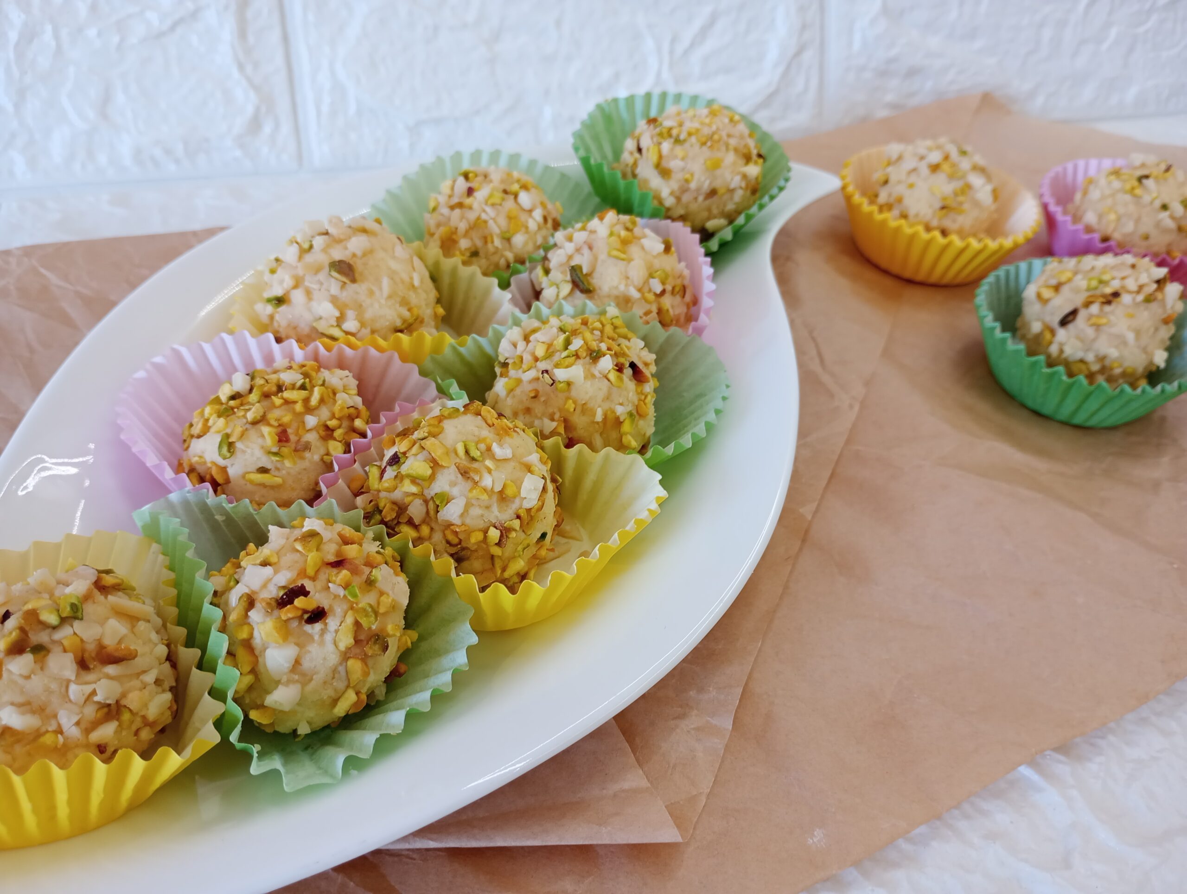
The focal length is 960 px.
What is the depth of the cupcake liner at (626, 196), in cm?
29.0
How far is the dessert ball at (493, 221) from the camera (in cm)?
26.6
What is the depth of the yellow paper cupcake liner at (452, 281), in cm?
24.5
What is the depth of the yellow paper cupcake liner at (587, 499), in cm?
19.2
